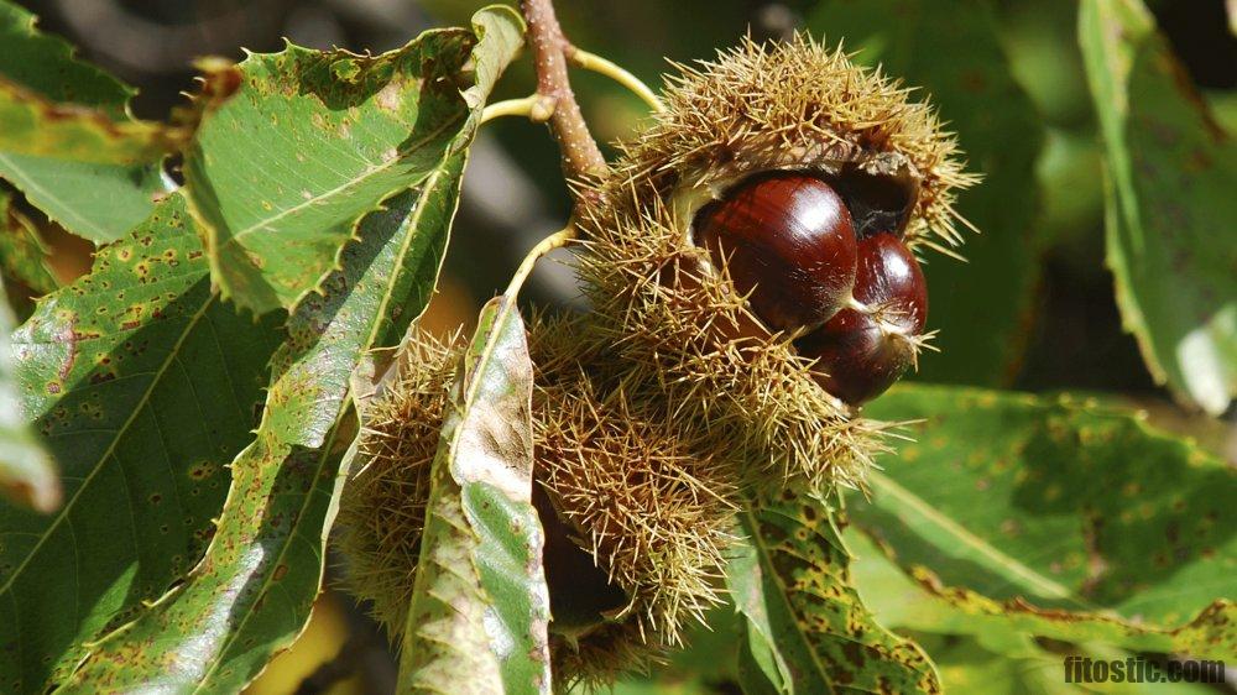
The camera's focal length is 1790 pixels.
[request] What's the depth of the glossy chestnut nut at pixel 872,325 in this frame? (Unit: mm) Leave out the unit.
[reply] 264
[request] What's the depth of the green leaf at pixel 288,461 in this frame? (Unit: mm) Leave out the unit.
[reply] 249
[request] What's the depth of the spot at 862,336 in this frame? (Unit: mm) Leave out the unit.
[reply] 265
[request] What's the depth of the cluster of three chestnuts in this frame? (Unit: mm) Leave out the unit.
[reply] 259
